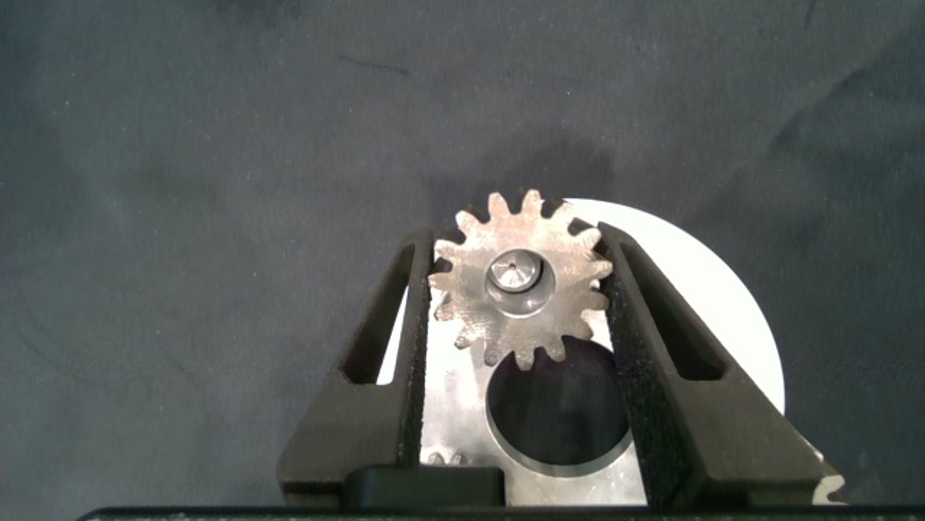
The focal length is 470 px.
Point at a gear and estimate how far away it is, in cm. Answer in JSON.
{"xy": [522, 275], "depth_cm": 11.2}
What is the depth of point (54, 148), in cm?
17.8
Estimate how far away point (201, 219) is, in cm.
17.2
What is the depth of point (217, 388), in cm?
18.2
